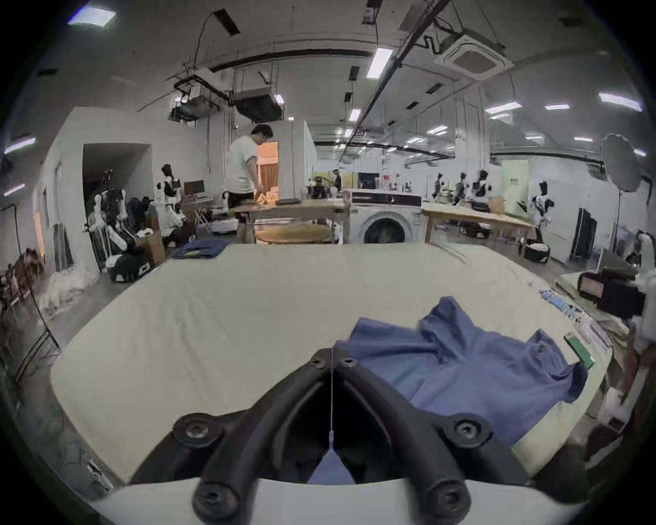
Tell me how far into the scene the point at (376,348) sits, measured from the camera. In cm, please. 34.6 cm
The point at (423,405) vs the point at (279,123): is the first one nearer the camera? yes
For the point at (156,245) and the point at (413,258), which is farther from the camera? the point at (156,245)
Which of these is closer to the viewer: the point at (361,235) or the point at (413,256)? the point at (413,256)
